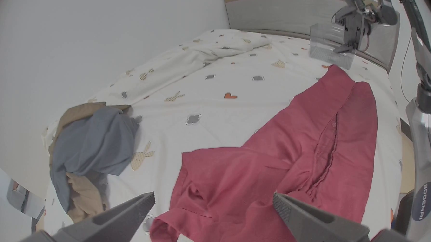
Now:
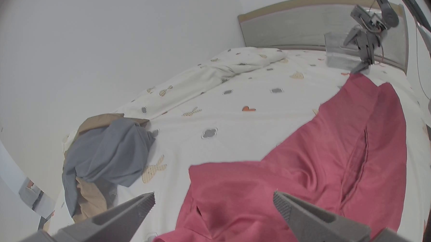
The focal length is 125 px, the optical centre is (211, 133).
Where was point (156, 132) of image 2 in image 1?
[140, 118]
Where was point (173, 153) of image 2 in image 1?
[159, 140]
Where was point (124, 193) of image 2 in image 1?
[115, 181]
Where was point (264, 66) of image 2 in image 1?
[247, 51]
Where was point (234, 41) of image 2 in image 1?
[218, 21]
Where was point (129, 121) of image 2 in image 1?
[112, 109]
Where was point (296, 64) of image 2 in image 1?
[279, 51]
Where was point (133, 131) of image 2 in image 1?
[117, 120]
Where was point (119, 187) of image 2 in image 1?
[109, 176]
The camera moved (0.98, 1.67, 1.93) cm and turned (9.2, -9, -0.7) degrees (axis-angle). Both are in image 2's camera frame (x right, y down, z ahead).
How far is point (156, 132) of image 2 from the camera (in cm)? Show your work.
Same point in image 1: (140, 118)
Lens distortion: too large to triangulate
Depth ≈ 43.7 cm
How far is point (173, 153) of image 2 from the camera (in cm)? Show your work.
Same point in image 1: (159, 140)
Lens distortion: small
Corrected for the turn = (159, 140) rotated by (-9.2, 9, 0.7) degrees = (180, 159)
Disparity in x = 180 - 173 = 7 px, too small to triangulate
Depth ≈ 31.2 cm
